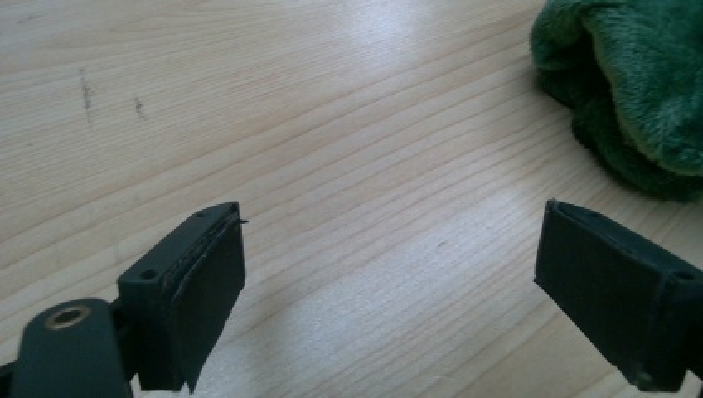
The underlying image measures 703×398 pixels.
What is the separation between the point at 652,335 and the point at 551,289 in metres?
0.027

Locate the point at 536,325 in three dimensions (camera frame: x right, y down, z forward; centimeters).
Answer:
(6.1, 4.2, 11.9)

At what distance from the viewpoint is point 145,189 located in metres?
0.143

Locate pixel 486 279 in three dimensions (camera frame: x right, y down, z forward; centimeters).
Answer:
(4.7, 2.8, 12.6)

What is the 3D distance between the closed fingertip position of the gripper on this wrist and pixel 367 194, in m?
0.031

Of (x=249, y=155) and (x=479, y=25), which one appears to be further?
(x=479, y=25)

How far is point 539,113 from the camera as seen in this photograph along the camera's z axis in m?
0.166

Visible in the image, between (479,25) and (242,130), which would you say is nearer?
(242,130)

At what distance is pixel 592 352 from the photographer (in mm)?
115

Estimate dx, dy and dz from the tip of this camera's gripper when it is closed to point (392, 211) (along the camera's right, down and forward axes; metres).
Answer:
(0.006, -0.003, 0.026)

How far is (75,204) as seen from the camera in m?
0.139

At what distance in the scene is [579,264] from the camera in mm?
81

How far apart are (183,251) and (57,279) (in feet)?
0.298

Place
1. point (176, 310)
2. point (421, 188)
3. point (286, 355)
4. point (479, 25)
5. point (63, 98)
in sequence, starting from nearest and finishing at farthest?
point (176, 310), point (286, 355), point (421, 188), point (63, 98), point (479, 25)

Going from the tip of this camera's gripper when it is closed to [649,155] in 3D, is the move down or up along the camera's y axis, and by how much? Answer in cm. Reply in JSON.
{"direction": "up", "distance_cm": 2.3}

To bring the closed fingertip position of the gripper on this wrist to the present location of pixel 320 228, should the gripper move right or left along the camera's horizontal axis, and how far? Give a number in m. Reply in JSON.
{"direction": "left", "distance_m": 0.021}

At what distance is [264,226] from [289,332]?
0.040m

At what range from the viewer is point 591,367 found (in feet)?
0.369

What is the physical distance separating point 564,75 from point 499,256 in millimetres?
93

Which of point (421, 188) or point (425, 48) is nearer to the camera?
point (421, 188)

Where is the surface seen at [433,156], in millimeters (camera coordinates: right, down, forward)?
(35, -18, 152)

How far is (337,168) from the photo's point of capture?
14.9cm

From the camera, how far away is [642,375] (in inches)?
2.59

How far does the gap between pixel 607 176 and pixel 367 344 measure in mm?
120

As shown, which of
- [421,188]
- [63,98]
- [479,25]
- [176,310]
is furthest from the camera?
[479,25]

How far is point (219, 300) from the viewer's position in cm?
8.1
